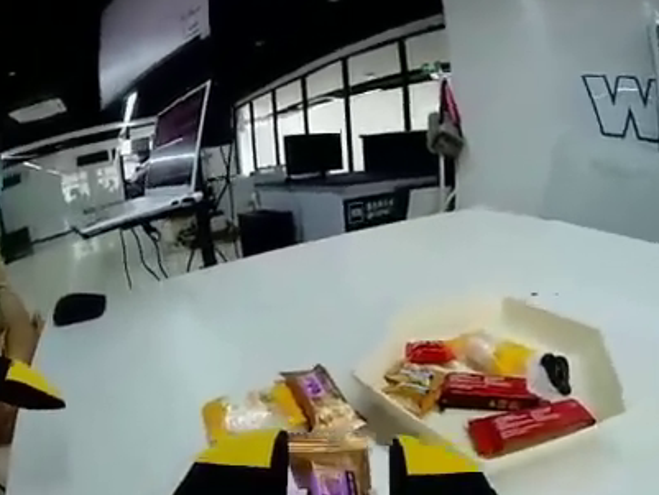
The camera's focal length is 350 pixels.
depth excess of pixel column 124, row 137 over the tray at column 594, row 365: 467.3 cm.
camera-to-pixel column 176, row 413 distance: 23.4 cm.
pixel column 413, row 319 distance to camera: 30.8 cm.
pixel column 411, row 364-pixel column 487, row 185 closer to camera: Pixel column 411, row 364.
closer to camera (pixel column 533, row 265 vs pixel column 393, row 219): Pixel column 533, row 265.
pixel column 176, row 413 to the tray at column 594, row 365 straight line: 34.5 cm.
